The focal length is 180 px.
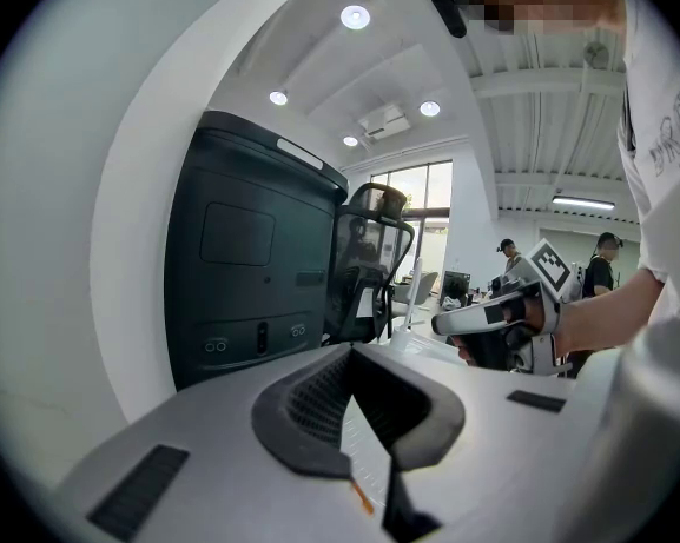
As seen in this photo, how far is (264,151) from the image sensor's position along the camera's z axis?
309 millimetres

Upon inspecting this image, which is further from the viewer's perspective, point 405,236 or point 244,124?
point 405,236

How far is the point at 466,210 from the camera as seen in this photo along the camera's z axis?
3.786 metres

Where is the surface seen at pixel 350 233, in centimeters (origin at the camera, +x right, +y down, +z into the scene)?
(4.8, -17.2, 79.3)

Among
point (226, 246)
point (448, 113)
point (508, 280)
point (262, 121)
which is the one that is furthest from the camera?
point (262, 121)

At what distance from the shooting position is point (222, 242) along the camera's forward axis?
325mm

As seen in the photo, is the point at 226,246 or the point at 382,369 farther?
the point at 226,246

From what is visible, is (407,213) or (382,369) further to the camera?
(407,213)

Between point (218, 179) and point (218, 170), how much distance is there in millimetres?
20

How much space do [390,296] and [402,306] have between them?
0.303 m

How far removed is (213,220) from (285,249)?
18.0 cm

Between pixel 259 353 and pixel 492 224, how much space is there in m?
5.005

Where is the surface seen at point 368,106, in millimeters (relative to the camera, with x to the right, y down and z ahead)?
(760, -4627, 3776)

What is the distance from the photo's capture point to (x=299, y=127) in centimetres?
465.9

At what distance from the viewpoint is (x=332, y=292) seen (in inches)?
35.17

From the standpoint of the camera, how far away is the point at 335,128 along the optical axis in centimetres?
498.3

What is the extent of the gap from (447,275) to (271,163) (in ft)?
13.664

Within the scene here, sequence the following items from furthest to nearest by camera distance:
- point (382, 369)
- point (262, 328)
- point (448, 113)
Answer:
point (448, 113), point (262, 328), point (382, 369)

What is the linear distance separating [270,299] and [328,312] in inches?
19.49

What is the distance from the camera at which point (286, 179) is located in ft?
1.316

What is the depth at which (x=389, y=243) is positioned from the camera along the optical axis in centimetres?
88.3

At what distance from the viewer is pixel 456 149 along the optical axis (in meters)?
3.796

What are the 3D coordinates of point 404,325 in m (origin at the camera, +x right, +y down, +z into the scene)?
(0.205, 0.175, 0.538)
